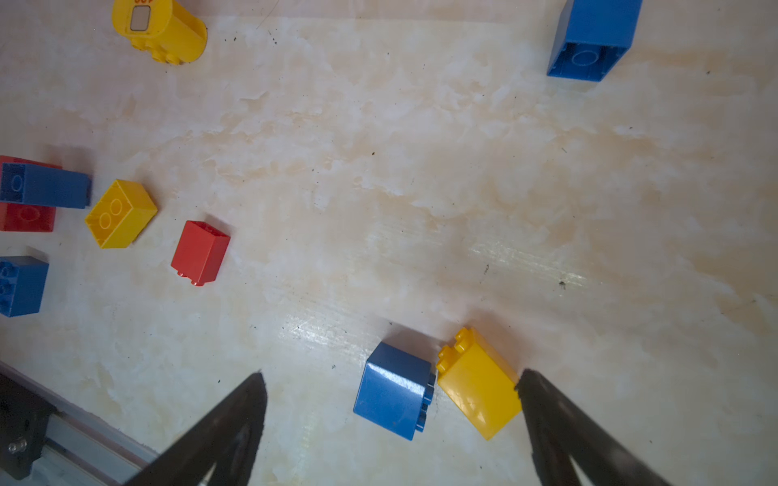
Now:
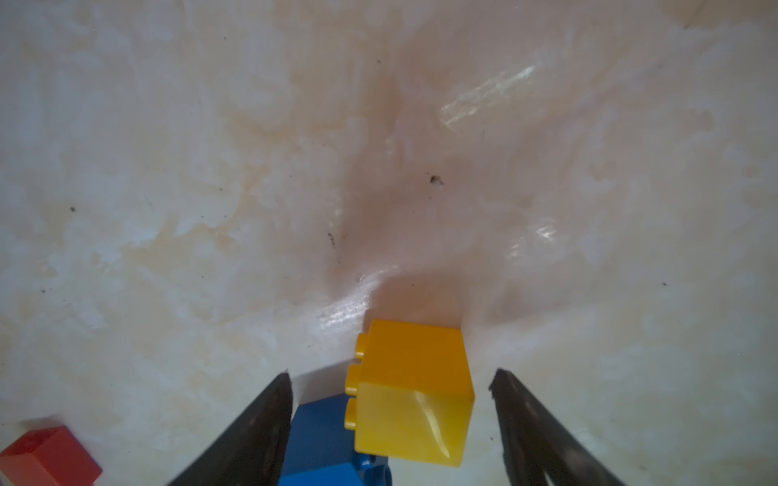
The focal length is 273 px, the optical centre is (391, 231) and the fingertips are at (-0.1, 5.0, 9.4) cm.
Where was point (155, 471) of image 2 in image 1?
[245, 308]
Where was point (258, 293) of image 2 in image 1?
[423, 262]
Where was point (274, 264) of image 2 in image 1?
[445, 256]
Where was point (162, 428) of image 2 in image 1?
[283, 286]
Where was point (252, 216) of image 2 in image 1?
[456, 226]
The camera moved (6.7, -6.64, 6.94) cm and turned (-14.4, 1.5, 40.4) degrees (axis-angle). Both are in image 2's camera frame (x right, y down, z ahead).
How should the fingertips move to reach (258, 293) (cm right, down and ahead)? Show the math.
Same point in image 1: (423, 262)
Lens distortion: small
Without the rotation = (423, 262) rotated by (14.4, -1.5, -40.4) degrees = (406, 173)
Parallax in x = 406 - 258 = 148 px
Pixels from centre = 406 - 391 = 15 px
Depth = (focal length * move right - pixels from centre * move ahead) / parallax = (273 * 6.7 - 15 * 6.94) / 148 = (1829.1 - 104.1) / 148 = 1725 / 148 = 11.7 cm
Right of the camera ≈ -5.7 cm
Down from the camera ≈ 2.5 cm
Offset = (right, down, depth) - fingertips = (-5.7, 2.5, 11.7) - (-0.1, 5.0, 9.4) = (-5.6, -2.5, 2.3) cm
Between the fingers? no
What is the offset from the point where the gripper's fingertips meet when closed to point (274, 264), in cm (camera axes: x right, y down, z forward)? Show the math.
Same point in image 1: (445, 256)
Lens distortion: small
Without the rotation = (445, 256) rotated by (14.4, -1.5, -40.4) degrees = (419, 153)
Parallax in x = 419 - 274 = 145 px
Pixels from centre = 419 - 391 = 28 px
Depth = (focal length * move right - pixels from centre * move ahead) / parallax = (273 * 6.7 - 28 * 6.94) / 145 = (1829.1 - 194.32) / 145 = 1634.78 / 145 = 11.3 cm
Right of the camera = (x - centre x) * depth / focal length = (274 - 391) * 11.3 / 273 = -4.8 cm
Down from the camera = (y - centre y) * depth / focal length = (264 - 231) * 11.3 / 273 = 1.4 cm
Offset = (right, down, depth) - fingertips = (-4.8, 1.4, 11.3) - (-0.1, 5.0, 9.4) = (-4.7, -3.6, 1.9) cm
Between the fingers? no
